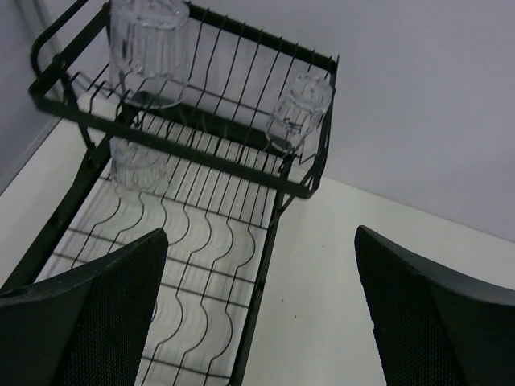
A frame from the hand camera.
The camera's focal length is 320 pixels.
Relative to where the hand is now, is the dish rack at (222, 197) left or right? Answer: left
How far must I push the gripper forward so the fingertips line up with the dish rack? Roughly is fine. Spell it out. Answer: two hundred fifty millimetres
